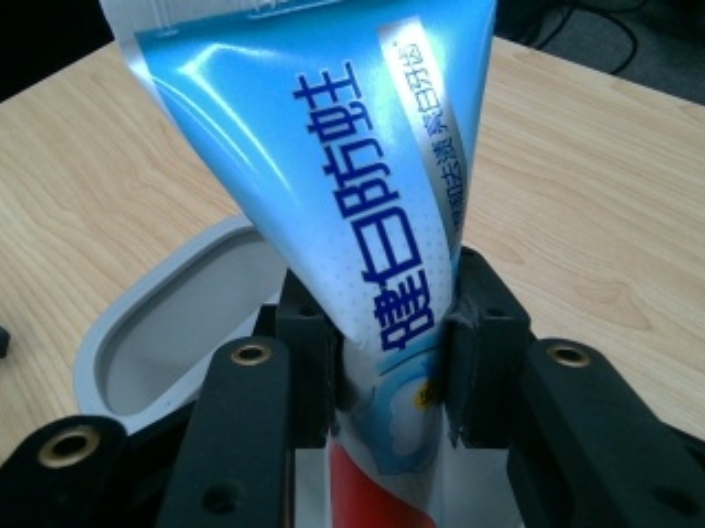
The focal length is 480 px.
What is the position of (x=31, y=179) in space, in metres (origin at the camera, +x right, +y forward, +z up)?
(-0.236, 0.345, 0.062)

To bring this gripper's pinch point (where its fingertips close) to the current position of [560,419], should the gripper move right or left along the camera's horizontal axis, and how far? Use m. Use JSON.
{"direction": "right", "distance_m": 0.020}

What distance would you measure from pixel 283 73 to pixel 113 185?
1.007 ft

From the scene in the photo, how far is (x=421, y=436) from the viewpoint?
0.087 m

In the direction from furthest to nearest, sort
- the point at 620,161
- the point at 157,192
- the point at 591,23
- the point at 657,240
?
the point at 591,23 > the point at 157,192 > the point at 620,161 > the point at 657,240

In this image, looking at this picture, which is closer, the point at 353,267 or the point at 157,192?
the point at 353,267

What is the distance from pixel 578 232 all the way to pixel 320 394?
230mm

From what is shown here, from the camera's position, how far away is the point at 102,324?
5.09 inches

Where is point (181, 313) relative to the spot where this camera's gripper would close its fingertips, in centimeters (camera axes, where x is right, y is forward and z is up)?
(-5.8, 3.1, -0.8)

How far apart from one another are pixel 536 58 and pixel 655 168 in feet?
0.429

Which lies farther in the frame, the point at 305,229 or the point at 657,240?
the point at 657,240

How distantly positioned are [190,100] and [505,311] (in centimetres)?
5.8

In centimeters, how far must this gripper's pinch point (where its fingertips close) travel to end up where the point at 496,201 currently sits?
19.5

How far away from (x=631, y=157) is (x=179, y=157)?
298 millimetres

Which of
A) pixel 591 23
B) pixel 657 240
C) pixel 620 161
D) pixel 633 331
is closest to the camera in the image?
pixel 633 331

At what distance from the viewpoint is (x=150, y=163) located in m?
0.339

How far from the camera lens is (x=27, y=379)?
251 mm

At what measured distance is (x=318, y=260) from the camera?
0.075m

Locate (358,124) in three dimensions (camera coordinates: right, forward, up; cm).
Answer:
(0.1, 7.2, 2.1)

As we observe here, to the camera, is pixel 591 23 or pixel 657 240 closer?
pixel 657 240

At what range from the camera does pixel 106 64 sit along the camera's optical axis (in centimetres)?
42.8

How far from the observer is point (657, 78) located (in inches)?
51.84

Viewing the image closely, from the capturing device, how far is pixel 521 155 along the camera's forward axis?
306 mm

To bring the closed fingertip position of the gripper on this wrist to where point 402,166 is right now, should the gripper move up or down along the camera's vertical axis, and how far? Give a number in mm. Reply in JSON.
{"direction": "up", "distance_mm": 22}

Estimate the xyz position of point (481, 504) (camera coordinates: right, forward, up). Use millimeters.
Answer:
(52, 194, -97)

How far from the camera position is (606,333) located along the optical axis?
0.756 feet
